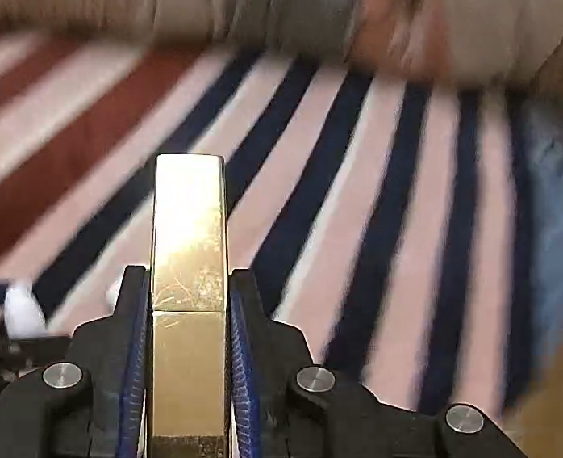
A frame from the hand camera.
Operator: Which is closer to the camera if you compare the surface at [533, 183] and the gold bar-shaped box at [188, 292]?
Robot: gold bar-shaped box at [188, 292]
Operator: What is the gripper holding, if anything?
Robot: It is holding a shiny, gold-coloured rectangular object upright between its fingers.
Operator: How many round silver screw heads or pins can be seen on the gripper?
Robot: Three
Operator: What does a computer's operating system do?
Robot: It manages the computer's hardware and lets other programs run on it.
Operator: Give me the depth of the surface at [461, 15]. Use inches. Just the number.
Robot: 19.0
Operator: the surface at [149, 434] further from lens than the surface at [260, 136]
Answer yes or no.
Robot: No.
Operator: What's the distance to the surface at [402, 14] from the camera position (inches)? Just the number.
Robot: 20.6
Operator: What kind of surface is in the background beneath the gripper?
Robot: A striped fabric surface
